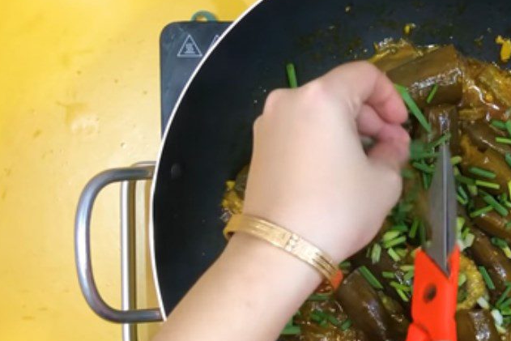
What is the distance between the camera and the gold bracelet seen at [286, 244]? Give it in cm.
Roughly 46.4 cm
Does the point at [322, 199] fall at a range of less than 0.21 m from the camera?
No
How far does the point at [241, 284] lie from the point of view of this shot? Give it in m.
Roughly 0.454 m
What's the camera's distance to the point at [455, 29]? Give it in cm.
Roughly 65.6 cm
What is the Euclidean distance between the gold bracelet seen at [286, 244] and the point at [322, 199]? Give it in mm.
Roughly 30 mm
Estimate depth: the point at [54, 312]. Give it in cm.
Roughly 68.3 cm
